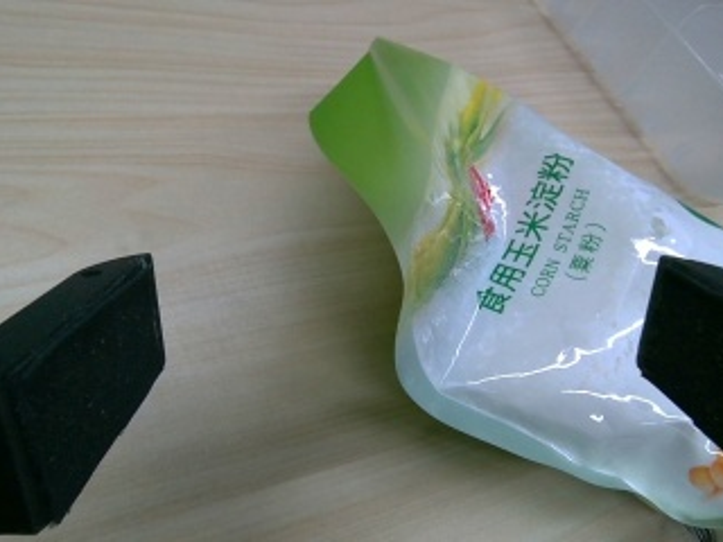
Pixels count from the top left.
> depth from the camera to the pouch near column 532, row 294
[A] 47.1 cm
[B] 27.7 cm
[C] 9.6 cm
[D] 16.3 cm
[D] 16.3 cm
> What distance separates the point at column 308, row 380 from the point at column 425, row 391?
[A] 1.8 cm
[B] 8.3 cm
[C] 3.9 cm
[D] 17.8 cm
[C] 3.9 cm
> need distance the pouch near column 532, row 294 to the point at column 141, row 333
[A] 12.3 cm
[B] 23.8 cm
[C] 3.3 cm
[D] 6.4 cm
[A] 12.3 cm
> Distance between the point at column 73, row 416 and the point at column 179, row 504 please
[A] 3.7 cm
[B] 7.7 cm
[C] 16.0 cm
[B] 7.7 cm
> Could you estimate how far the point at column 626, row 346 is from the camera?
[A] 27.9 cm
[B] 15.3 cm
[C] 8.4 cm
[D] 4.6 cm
[B] 15.3 cm
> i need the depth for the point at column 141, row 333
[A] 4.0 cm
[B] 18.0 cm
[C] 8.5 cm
[C] 8.5 cm
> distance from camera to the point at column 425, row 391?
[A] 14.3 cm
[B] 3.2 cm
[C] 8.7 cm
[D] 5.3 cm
[A] 14.3 cm
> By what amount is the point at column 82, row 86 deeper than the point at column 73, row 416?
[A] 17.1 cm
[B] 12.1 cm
[B] 12.1 cm
